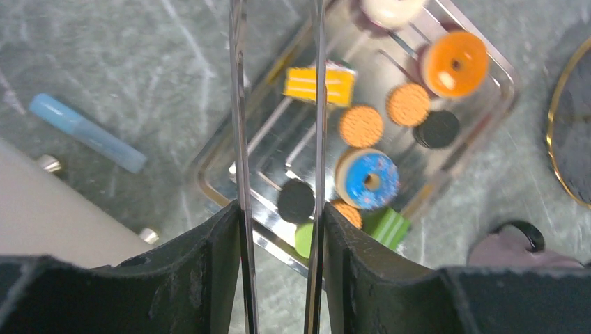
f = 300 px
If the arm is centered on the black treat near [296, 194] and needs to be centered on the green treat near [387, 225], does it move right or left in the camera view? right
In a list sorted by decreasing x-coordinate, would an object exactly at the image centre come after or before the green treat near [387, 225]? after
